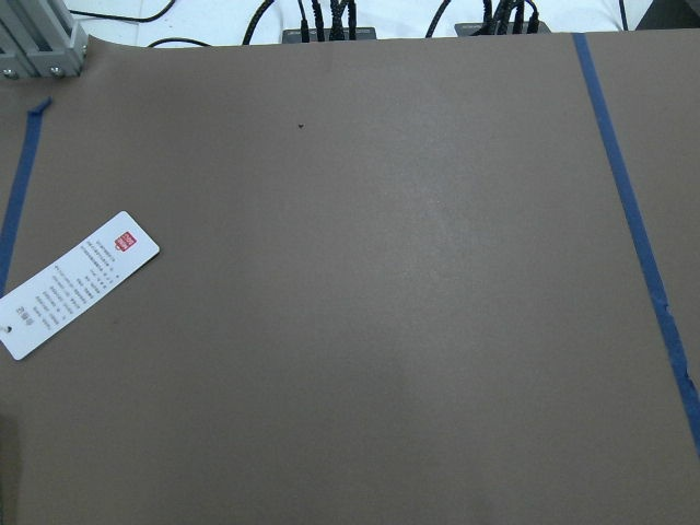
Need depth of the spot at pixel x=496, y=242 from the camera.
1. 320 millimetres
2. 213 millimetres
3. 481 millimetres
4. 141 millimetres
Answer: 1. 320 millimetres
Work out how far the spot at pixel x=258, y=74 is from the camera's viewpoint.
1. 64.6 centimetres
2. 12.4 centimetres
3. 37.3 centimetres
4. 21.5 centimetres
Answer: 3. 37.3 centimetres
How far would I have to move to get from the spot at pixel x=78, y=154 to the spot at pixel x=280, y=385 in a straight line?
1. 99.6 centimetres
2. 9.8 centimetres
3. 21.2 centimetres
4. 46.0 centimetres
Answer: 3. 21.2 centimetres
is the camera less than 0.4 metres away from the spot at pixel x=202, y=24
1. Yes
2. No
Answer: 2. No
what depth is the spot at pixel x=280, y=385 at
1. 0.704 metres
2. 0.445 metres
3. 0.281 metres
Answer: 3. 0.281 metres
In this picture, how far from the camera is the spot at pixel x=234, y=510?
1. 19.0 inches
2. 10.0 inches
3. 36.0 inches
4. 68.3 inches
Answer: 2. 10.0 inches
